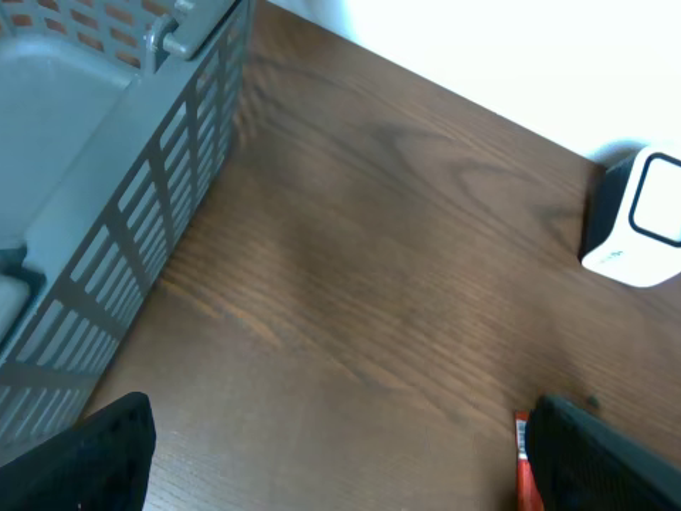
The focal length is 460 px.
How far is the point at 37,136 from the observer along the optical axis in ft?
1.336

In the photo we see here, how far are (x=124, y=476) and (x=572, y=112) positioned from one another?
1.825ft

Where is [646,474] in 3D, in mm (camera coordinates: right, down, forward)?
(41, 30, 62)

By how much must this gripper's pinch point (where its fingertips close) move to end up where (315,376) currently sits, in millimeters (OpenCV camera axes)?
(-20, 73, 312)

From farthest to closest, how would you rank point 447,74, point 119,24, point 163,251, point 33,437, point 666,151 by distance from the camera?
point 447,74 → point 666,151 → point 119,24 → point 163,251 → point 33,437

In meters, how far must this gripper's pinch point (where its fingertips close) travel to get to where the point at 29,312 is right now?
0.119

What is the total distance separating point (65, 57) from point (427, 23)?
36.1 centimetres

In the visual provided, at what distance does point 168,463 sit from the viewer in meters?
0.361

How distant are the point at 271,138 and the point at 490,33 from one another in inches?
9.71

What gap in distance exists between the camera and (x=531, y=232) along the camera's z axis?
1.654 feet

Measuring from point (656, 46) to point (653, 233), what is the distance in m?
0.174

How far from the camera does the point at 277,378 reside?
400mm

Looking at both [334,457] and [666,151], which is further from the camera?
[666,151]

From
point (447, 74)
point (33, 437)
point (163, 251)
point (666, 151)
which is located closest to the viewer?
point (33, 437)

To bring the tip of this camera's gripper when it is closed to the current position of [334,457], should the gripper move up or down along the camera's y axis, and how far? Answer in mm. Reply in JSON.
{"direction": "down", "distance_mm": 137}

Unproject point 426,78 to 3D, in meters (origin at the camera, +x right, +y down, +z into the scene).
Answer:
(0.101, -0.208, 0.544)

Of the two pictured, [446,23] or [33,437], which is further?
[446,23]

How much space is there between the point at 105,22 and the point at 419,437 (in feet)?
1.459

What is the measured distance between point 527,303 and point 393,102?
262 mm

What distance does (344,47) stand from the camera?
1.752ft

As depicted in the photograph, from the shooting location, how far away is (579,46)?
44.3 cm

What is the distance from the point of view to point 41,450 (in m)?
0.069

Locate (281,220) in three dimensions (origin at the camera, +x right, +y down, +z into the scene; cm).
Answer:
(-5.7, -3.4, 44.8)

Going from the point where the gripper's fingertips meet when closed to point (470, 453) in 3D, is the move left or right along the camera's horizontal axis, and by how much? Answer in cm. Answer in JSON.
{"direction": "right", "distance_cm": 11.8}

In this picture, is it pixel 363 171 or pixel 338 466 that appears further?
pixel 363 171

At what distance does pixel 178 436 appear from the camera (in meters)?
0.369

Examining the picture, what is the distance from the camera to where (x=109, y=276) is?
0.762 ft
